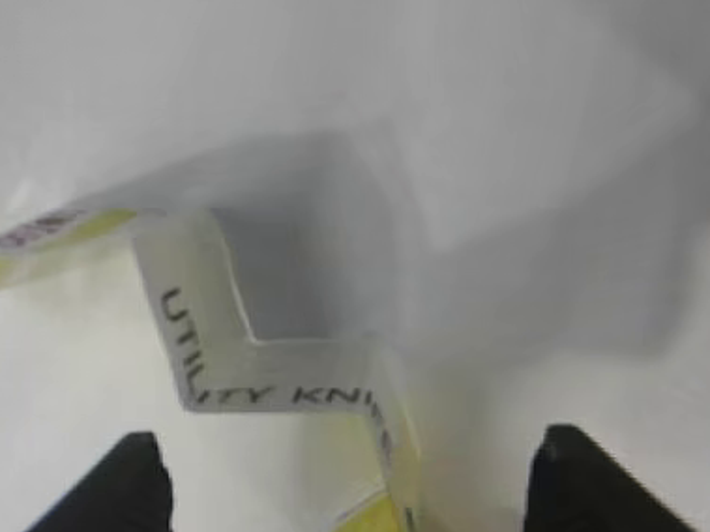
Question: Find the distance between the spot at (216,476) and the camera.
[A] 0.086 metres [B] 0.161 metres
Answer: B

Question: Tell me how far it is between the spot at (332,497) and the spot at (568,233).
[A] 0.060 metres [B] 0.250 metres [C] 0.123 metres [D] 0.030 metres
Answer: A

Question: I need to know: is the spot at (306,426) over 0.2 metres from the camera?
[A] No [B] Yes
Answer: A

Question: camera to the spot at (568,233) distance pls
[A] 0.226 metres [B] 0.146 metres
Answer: B

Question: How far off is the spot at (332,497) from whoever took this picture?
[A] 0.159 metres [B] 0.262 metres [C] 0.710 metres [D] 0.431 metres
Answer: A

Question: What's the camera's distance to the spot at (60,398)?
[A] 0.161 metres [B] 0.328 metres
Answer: A

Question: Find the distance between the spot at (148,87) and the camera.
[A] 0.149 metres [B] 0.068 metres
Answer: A

